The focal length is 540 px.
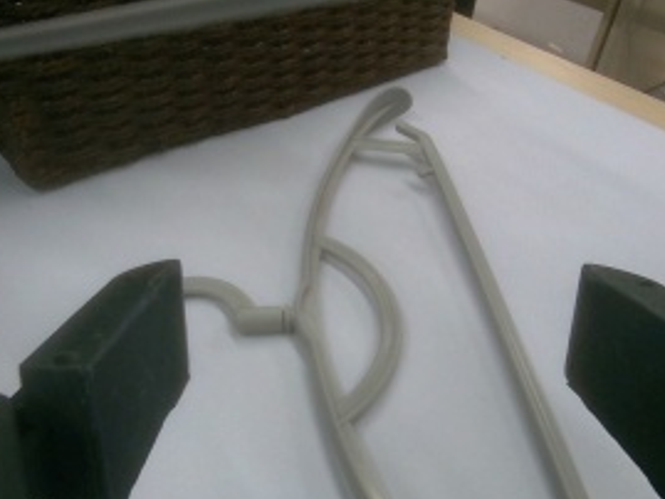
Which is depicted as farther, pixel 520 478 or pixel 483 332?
pixel 483 332

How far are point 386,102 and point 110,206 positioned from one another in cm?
21.9

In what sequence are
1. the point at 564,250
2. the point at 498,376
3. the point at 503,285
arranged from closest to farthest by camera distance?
the point at 498,376
the point at 503,285
the point at 564,250

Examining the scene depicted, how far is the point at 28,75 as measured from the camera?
299mm

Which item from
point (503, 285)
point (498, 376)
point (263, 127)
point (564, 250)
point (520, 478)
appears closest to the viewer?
point (520, 478)

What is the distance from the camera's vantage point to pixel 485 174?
0.38 metres

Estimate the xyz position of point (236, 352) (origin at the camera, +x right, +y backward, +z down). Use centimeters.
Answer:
(-4.6, -25.6, 4.9)

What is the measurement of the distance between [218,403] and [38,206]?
188 millimetres

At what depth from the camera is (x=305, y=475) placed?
21.4cm

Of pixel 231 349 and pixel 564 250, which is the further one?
pixel 564 250

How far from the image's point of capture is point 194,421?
0.23 meters

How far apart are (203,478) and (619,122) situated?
0.41 metres

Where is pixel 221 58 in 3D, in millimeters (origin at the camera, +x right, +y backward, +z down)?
(-76, -366, -130)

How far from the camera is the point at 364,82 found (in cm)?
45.7

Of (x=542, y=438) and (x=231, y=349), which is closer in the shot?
(x=542, y=438)

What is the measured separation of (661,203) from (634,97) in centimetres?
20.8

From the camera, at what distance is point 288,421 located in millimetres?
231

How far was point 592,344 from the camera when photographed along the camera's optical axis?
96 millimetres

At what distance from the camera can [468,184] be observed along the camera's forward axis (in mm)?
366

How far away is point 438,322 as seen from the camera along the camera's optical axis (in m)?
0.27

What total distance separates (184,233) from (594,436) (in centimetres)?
23.6

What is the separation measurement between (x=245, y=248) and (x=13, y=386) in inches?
5.25

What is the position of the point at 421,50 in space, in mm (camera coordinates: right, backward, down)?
(79, -481, -178)
